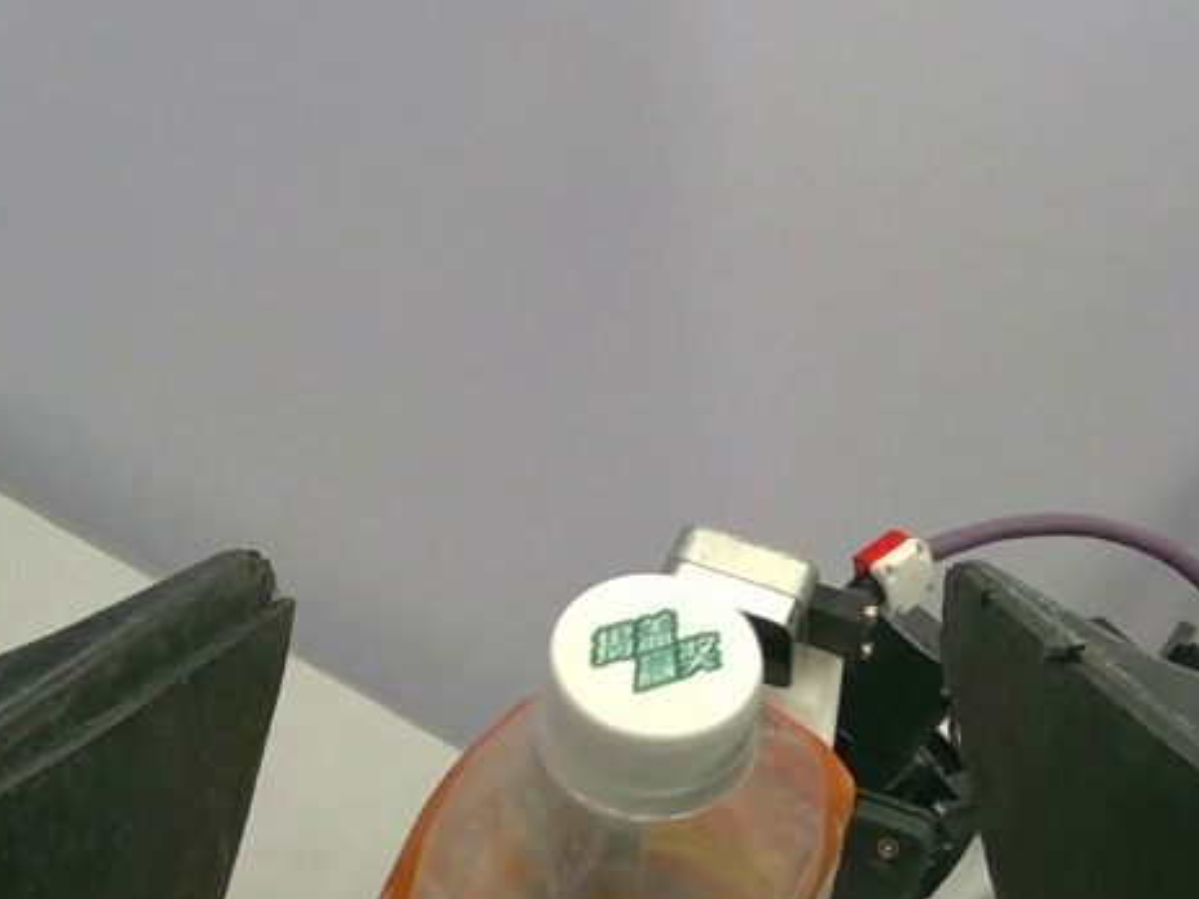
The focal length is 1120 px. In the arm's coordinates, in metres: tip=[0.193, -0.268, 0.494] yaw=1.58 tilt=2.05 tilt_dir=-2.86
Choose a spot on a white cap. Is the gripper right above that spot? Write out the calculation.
White cap: at (651, 654)
Where the gripper would land: (580, 619)
Error right in the image: about 0.010 m
Error up in the image: about -0.002 m
Image right, in the arm's axes = (cos(yaw), sin(yaw)) = (cos(1.58), sin(1.58)) = (-0.009, 1.000)
Image up, in the arm's axes = (-sin(yaw), cos(yaw)) = (-1.000, -0.009)
Move = error right * image right + error up * image up = 0.010 * (-0.009, 1.000) + (-0.002) * (-1.000, -0.009) = (0.002, 0.010) m
Goal = tip + move = (0.193, -0.268) + (0.002, 0.010) = (0.195, -0.258) m
Length of the move = sqrt(0.002^2 + 0.010^2) = 0.010 m
Lined up (within 0.02 m)? 0.010 < 0.02, so yes
